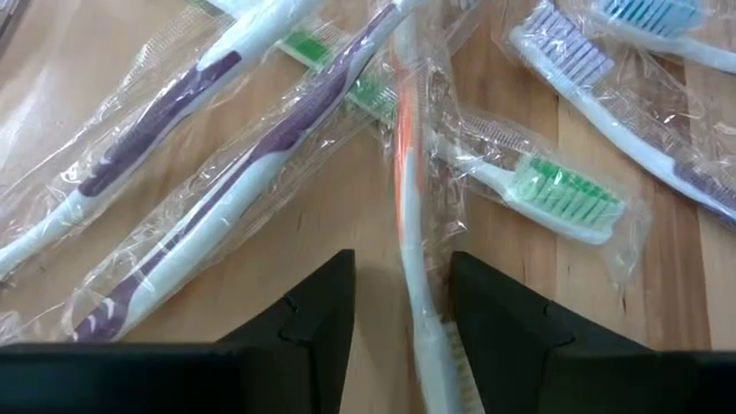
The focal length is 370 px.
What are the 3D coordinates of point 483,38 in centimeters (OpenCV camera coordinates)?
(4.0, -6.1, 13.2)

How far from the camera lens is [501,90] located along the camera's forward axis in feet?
0.412

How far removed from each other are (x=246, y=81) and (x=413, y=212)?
7.3cm

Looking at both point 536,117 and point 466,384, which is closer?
point 466,384

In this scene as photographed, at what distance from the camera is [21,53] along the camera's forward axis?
12.9cm

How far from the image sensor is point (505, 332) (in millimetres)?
72

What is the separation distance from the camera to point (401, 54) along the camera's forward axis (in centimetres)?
12.0

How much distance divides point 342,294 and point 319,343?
1.9 centimetres

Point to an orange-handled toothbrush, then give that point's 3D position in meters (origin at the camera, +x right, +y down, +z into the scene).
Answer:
(411, 207), at (0.012, -0.001, 0.107)

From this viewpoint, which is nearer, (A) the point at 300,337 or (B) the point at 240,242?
(A) the point at 300,337

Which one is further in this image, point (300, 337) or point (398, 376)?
point (398, 376)

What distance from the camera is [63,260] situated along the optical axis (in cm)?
10.9

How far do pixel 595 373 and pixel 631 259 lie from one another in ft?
0.258

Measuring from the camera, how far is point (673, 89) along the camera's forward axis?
12.4 centimetres

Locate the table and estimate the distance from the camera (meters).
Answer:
[69,69], 0.127 meters

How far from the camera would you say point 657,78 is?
0.411 feet

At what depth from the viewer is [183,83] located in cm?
11.4

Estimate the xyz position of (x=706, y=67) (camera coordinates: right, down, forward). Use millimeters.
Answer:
(116, -49, 127)
